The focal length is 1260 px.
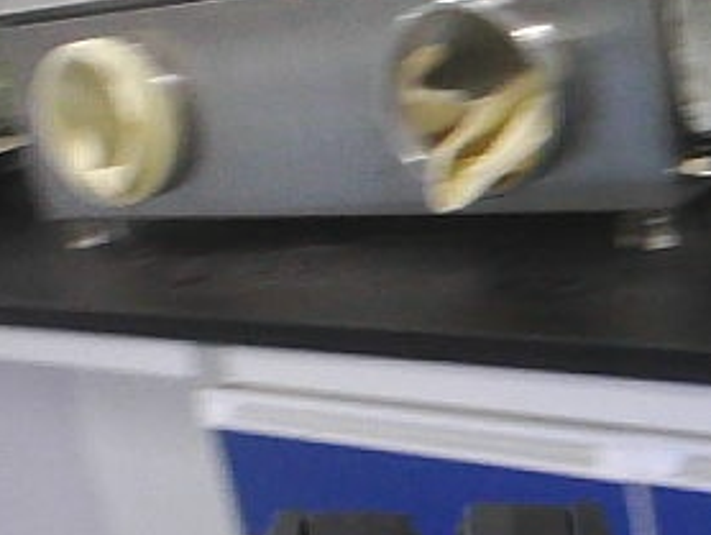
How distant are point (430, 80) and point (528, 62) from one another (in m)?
0.091

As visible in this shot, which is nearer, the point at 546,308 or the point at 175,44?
the point at 546,308

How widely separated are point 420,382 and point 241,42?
36.2cm

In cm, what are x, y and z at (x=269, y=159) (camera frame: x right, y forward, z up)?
(-7.3, 109.7, 9.3)

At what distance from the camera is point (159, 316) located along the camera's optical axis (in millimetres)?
1021

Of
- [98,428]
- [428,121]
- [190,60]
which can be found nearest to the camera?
[428,121]

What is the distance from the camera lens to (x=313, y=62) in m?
1.035

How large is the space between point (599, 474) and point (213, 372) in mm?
330

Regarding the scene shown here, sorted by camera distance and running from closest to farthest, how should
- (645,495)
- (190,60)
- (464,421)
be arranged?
1. (645,495)
2. (464,421)
3. (190,60)

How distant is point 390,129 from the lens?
3.290 feet

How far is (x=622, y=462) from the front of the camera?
0.802 metres

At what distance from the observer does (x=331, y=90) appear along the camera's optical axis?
3.394 feet

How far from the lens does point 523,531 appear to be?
4.36 inches

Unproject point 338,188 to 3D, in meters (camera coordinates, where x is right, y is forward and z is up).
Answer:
(-0.013, 1.065, 0.067)

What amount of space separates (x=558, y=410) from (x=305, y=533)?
0.711 m

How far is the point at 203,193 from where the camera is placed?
115.6 centimetres

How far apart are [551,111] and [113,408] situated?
0.876 meters

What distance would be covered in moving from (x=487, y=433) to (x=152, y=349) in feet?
1.012

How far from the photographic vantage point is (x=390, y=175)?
103.1 centimetres

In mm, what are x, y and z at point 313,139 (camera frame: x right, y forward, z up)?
(-35, 1064, 107)

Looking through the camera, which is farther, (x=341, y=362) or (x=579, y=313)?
(x=341, y=362)

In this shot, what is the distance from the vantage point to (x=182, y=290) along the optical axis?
1.075m
